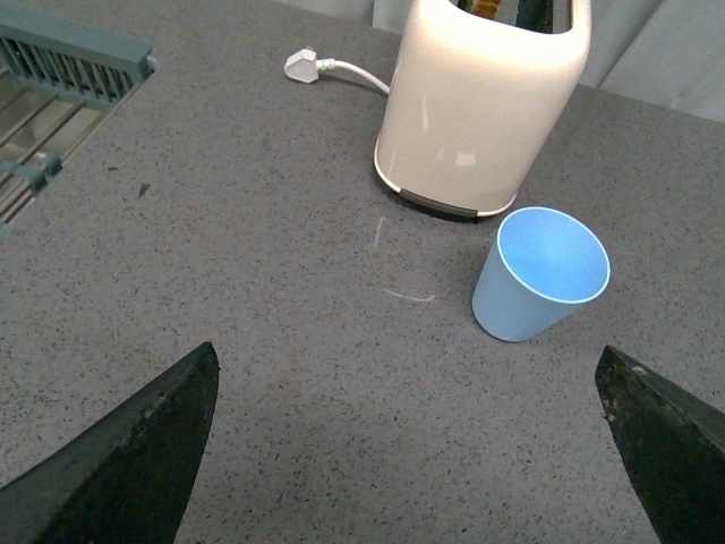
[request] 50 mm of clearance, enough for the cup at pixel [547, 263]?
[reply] no
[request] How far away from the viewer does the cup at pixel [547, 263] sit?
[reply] 344 mm
